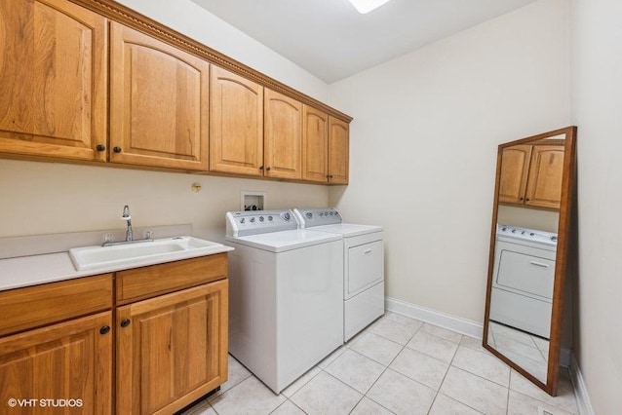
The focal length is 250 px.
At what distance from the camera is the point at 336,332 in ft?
6.27

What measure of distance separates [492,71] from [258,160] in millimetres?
2000

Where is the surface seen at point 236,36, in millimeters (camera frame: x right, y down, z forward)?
(-642, -1473, 2139)

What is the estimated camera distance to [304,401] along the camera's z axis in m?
1.44

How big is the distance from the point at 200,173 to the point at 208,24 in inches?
46.6

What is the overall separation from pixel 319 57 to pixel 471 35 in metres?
1.34

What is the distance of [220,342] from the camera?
1.42 m

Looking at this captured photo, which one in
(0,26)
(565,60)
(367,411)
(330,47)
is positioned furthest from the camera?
(330,47)

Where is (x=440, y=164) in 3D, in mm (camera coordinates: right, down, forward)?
(1167, -393, 2249)

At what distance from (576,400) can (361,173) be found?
2.23 metres

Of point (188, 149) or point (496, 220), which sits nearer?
point (188, 149)

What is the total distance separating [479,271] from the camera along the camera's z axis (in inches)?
82.6

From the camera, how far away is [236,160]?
180 centimetres

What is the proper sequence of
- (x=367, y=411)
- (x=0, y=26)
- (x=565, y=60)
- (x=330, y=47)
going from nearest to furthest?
(x=0, y=26), (x=367, y=411), (x=565, y=60), (x=330, y=47)

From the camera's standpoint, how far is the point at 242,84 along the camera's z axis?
1826 mm

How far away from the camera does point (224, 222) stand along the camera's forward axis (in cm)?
208

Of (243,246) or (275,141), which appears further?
(275,141)

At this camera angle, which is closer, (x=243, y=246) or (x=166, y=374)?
(x=166, y=374)

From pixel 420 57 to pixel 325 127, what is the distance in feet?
3.56

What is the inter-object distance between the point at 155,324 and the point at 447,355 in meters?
1.97

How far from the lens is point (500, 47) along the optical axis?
1956mm

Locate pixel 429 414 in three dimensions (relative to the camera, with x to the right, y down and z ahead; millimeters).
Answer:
(639, 1117, 1346)

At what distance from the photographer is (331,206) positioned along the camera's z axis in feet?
10.3
